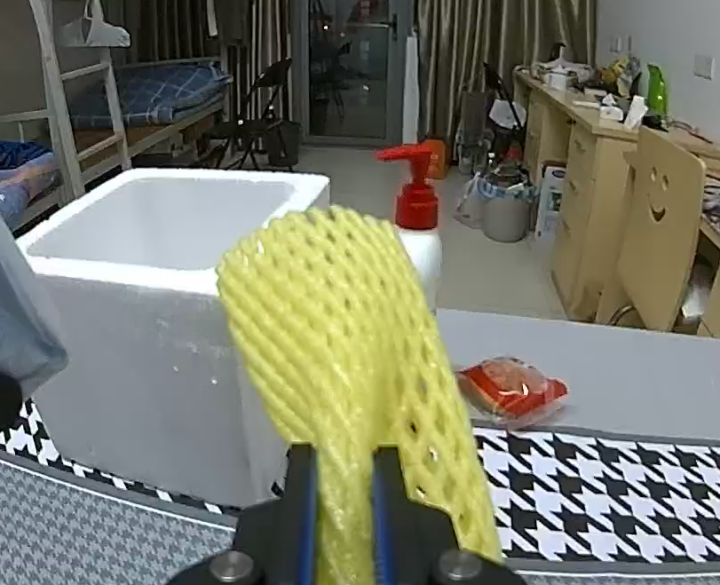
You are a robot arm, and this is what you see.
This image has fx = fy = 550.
Weighing the point at x=646, y=208 against the point at x=110, y=517 for camera distance, the nearer is the point at x=110, y=517.
The direct distance between the point at x=646, y=208 and the point at x=628, y=208 works out to 0.7 feet.
The estimated depth of the point at x=412, y=17 from the camera is 11.3 feet.
The camera sees the point at x=56, y=351 at a depth of 0.5 feet.
